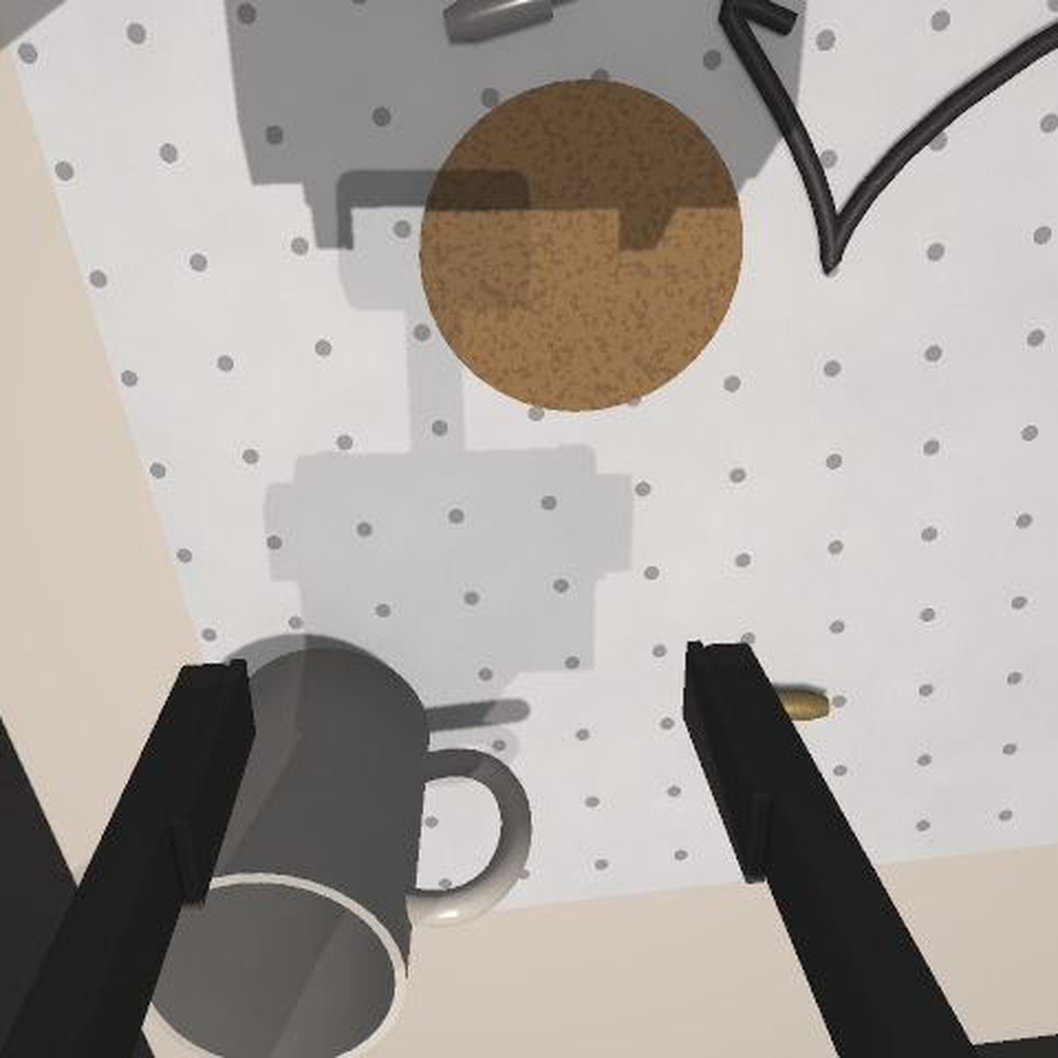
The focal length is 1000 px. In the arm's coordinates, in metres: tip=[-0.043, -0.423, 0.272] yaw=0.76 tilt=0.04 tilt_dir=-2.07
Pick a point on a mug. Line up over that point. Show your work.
Mug: at (338, 843)
Spot straight below the gripper: (481, 361)
Offset right in the picture ≈ -0.041 m
Offset up in the picture ≈ -0.110 m
Picture right, in the arm's axes = (cos(yaw), sin(yaw)) = (cos(0.76), sin(0.76)) = (0.725, 0.689)
Picture up, in the arm's axes = (-sin(yaw), cos(yaw)) = (-0.689, 0.725)
Move = offset right · picture right + offset up · picture up = -0.041 · (0.725, 0.689) + (-0.110) · (-0.689, 0.725) = (0.046, -0.108) m
Target = tip + move = (-0.043, -0.423) + (0.046, -0.108) = (0.003, -0.531) m
Length of the move = √(0.046² + (-0.108)²) = 0.117 m
Lined up already (within 0.02 m)? 0.117 ≥ 0.02, so no
